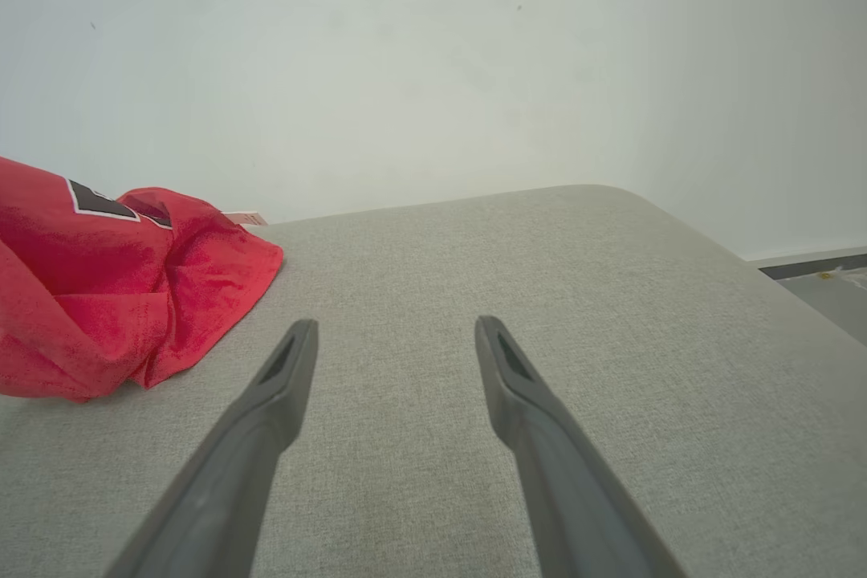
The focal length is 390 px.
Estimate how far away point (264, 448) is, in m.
0.075
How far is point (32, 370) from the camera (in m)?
0.225
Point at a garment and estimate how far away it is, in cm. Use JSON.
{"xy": [91, 274], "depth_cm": 25.7}
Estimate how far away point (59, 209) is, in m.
0.238
